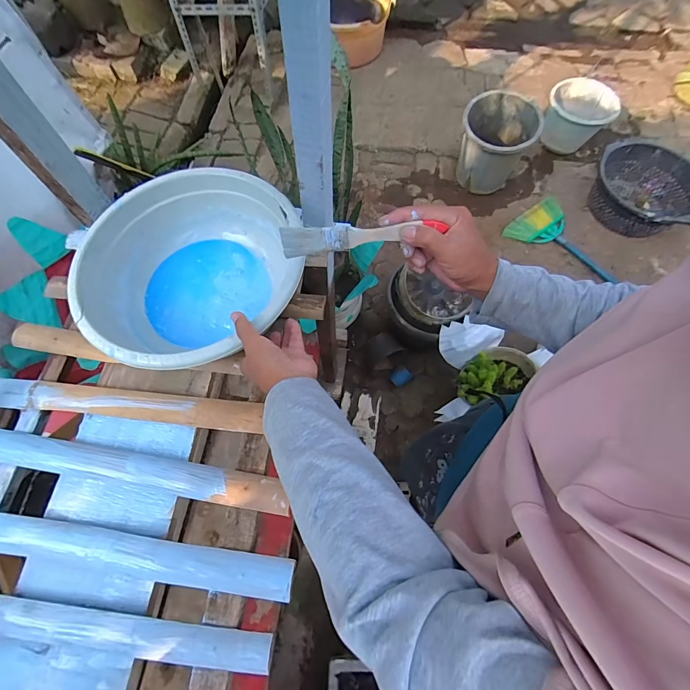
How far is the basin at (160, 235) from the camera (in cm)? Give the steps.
Opposite edges: (70, 269), (302, 269)
Actual span ≈ 33.1 cm
Apparent span = 302 − 70 = 232 px
Focal length ≈ 360 px
Distance = focal length × actual span ÷ apparent span = 360 × 33.1 ÷ 232 = 51.4 cm
